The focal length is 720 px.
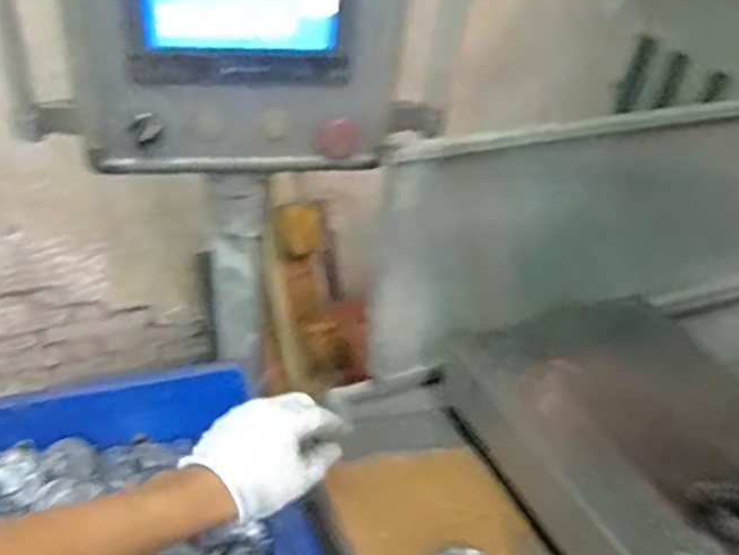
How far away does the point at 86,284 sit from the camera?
1.59m

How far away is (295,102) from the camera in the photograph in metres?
0.70

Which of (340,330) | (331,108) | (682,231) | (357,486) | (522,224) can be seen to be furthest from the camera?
(340,330)

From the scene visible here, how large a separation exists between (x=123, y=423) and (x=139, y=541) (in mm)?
412

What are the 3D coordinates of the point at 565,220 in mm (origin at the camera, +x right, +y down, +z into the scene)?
(221, -62, 840)

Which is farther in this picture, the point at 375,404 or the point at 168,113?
the point at 375,404

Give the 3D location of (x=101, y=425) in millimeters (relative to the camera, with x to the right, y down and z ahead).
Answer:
(-313, 174, 820)

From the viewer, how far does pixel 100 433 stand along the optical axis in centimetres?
82.1

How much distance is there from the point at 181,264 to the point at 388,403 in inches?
38.61

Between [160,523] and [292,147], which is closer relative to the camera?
[160,523]

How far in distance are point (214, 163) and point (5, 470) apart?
40.0cm

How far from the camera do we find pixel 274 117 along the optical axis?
0.71 meters

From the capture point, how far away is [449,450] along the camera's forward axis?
73.1 cm

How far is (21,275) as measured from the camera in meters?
1.51

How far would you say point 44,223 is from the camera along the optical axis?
4.740 feet

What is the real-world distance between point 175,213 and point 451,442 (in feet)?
3.21

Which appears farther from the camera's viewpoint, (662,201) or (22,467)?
(662,201)

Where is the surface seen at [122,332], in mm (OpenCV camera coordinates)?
(-592, 135, 1704)

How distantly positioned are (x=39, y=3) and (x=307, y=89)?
23.5cm

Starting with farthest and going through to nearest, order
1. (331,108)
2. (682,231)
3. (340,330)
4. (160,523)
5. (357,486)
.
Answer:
1. (340,330)
2. (682,231)
3. (331,108)
4. (357,486)
5. (160,523)

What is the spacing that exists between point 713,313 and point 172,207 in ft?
3.40

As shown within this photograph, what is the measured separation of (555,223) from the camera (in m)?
0.84

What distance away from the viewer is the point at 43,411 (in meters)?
0.79
